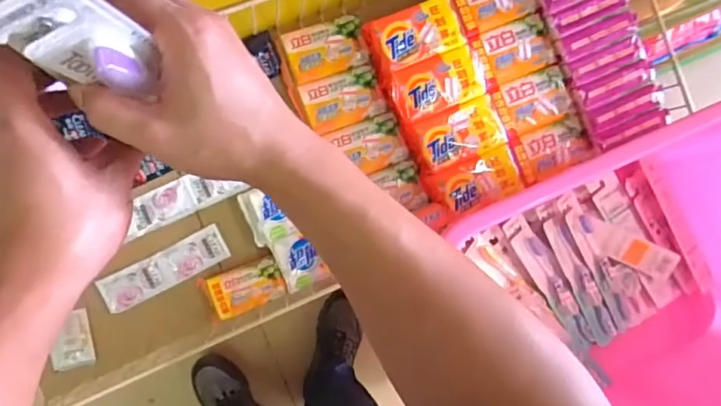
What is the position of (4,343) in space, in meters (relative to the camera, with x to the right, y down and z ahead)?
(-0.163, 0.064, 0.230)

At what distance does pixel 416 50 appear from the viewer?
0.631 m

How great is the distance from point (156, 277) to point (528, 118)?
1.723 ft

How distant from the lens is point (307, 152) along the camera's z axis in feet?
0.896

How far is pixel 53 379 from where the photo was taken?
2.003 ft

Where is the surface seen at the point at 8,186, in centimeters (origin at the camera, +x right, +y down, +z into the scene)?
(-17.3, -0.8, 24.6)

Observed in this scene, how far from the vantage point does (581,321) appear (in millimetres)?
784

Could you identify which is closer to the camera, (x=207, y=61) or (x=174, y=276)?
(x=207, y=61)

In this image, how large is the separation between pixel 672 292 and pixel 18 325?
0.908 m

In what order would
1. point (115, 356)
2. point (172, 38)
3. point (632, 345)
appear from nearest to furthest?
point (172, 38) → point (115, 356) → point (632, 345)

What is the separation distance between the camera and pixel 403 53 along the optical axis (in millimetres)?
627

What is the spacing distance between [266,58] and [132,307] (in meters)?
0.362

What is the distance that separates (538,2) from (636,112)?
7.76 inches

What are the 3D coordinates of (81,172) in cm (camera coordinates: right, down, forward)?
(-14.5, -1.6, 26.1)

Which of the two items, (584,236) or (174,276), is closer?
(174,276)

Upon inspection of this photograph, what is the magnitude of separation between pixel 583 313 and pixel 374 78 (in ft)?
1.609

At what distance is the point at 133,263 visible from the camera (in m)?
0.624

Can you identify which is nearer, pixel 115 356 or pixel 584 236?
pixel 115 356

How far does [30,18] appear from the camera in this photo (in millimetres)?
206

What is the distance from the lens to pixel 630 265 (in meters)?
0.806

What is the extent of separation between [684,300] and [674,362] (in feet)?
0.542

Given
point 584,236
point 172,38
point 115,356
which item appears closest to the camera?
point 172,38

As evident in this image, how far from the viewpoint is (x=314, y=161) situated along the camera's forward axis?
272mm
